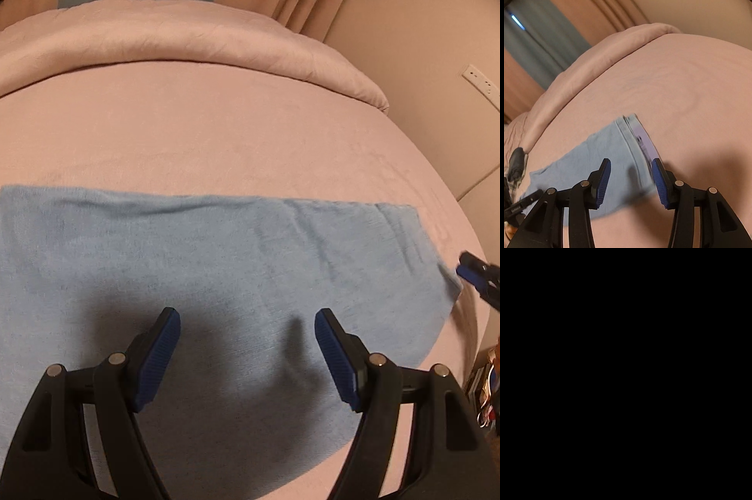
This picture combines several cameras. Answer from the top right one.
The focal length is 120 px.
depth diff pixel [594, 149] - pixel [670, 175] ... 122 millimetres
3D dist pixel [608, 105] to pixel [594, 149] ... 113 millimetres
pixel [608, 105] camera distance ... 272 millimetres
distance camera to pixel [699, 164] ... 99 millimetres
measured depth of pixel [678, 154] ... 119 millimetres
